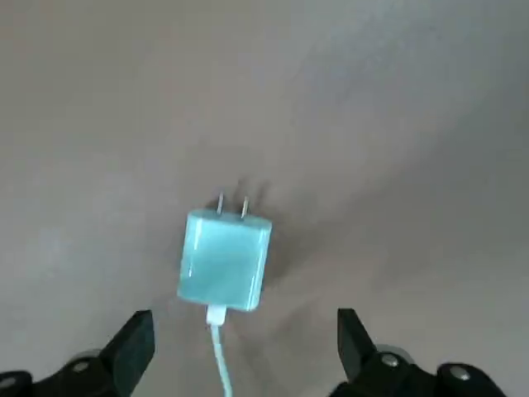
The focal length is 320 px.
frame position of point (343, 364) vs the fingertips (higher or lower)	lower
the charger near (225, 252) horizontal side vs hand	left
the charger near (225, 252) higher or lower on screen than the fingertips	higher
